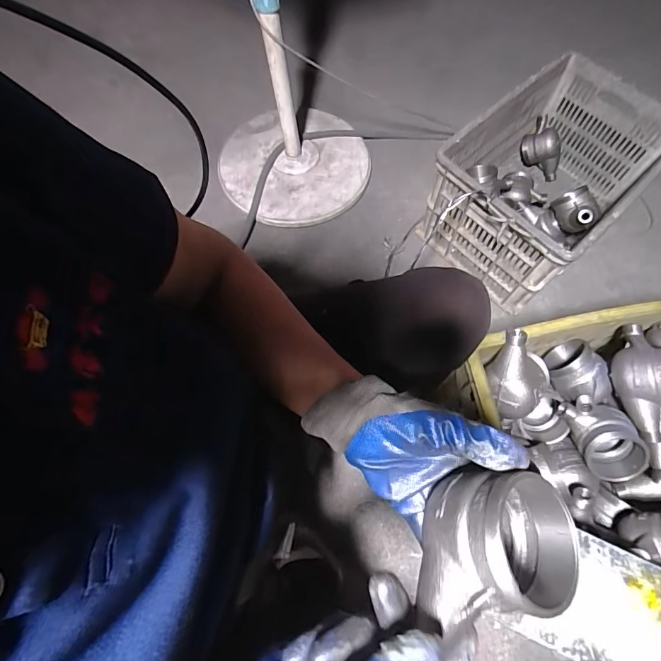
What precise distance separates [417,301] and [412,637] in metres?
0.282

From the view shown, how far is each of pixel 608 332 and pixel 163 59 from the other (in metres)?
1.331

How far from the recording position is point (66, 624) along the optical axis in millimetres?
181

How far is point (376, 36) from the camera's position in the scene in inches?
51.03

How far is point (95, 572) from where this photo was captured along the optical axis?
194 millimetres

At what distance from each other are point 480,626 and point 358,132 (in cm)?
111.2

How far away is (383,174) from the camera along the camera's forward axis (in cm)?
104.0

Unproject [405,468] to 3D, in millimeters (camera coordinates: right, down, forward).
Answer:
(61, 105, 317)

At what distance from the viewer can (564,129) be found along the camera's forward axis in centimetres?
90.2

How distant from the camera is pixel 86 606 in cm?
18.8

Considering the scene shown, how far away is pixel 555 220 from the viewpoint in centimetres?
83.2

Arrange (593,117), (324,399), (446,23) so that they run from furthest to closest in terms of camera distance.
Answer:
(446,23) → (593,117) → (324,399)

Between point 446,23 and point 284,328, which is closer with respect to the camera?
point 284,328

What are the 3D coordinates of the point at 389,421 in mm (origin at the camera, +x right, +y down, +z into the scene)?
(47, 65, 303)

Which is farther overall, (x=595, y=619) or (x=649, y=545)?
(x=649, y=545)

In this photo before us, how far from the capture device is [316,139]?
3.323 ft

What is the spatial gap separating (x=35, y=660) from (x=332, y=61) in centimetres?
168.6

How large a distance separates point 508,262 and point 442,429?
1.931ft

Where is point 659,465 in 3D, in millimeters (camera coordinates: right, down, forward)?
(460, 184, 531)

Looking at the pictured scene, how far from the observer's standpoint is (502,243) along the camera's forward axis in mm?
738

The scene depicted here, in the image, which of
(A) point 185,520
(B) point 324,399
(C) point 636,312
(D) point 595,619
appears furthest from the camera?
(C) point 636,312

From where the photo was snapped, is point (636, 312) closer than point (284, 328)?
No
